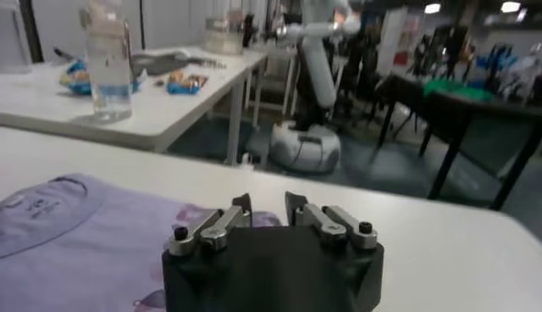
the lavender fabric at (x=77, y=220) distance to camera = 27 centimetres
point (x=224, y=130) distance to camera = 279 centimetres
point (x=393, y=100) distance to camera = 272 centimetres
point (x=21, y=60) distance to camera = 77 centimetres
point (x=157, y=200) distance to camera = 34 centimetres
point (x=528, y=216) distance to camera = 206 centimetres
